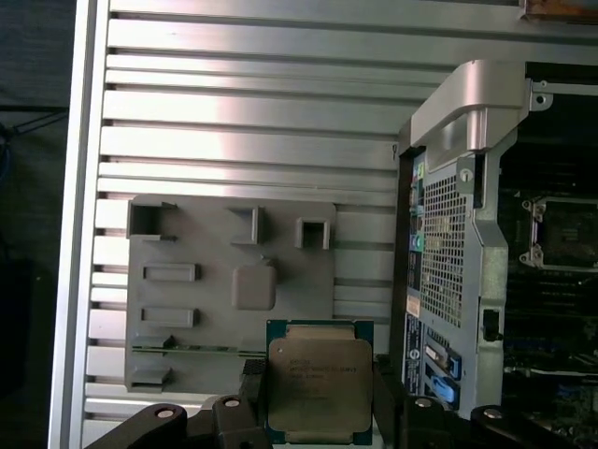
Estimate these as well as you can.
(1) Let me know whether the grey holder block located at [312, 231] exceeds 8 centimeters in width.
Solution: No
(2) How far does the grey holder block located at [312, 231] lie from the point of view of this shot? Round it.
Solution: 0.38 meters
